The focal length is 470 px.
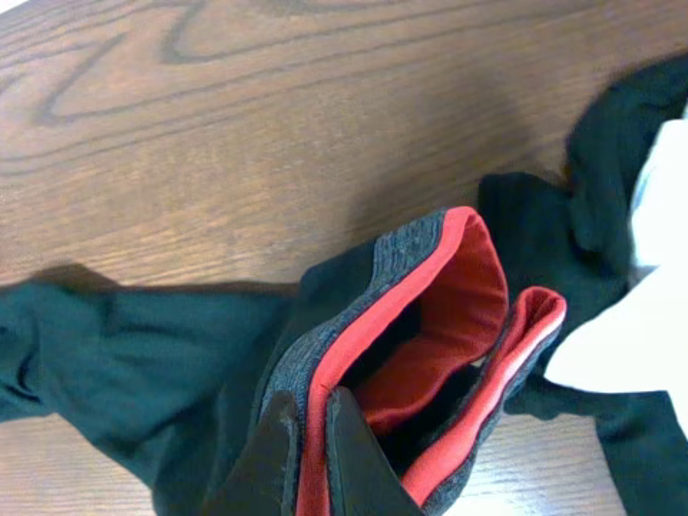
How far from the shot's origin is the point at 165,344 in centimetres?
35.4

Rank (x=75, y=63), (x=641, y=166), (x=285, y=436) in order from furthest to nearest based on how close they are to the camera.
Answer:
(x=75, y=63) > (x=641, y=166) > (x=285, y=436)

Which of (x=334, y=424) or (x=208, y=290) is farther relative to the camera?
(x=208, y=290)

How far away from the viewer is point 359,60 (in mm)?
320

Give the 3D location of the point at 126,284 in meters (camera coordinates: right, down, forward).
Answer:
(-0.178, 0.022, 0.370)

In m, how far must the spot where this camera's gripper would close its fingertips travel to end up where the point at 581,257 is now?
0.223

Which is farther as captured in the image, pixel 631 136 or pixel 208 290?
pixel 208 290

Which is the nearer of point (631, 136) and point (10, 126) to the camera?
point (631, 136)

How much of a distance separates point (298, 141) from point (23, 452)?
372 millimetres

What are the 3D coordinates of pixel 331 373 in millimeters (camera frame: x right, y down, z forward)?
(-3, 24, 96)

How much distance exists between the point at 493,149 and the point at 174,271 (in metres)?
0.248

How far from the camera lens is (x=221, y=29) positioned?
34.5 centimetres

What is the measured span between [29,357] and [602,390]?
1.415 feet

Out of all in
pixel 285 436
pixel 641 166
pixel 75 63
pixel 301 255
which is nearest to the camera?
pixel 285 436

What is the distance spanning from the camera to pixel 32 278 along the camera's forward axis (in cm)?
39.4

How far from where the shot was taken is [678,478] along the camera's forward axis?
0.270 m

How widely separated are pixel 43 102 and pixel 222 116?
0.586 feet

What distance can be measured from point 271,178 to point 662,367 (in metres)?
0.265

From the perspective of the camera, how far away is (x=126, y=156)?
0.368 m

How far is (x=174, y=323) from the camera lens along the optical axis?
35.5 cm

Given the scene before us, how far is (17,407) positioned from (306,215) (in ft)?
1.024

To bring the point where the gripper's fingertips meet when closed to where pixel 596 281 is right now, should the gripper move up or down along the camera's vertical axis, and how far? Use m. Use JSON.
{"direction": "up", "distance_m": 0.022}

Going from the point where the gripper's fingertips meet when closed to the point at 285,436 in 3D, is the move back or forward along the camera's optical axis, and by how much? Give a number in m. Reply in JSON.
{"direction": "back", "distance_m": 0.020}

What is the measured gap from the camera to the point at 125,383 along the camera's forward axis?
36.1 centimetres

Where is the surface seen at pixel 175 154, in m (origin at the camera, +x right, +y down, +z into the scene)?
(-0.132, -0.082, 0.357)

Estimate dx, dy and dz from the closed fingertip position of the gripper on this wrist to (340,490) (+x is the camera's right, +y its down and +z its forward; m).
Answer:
(0.006, -0.003, -0.031)

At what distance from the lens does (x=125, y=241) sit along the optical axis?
369mm
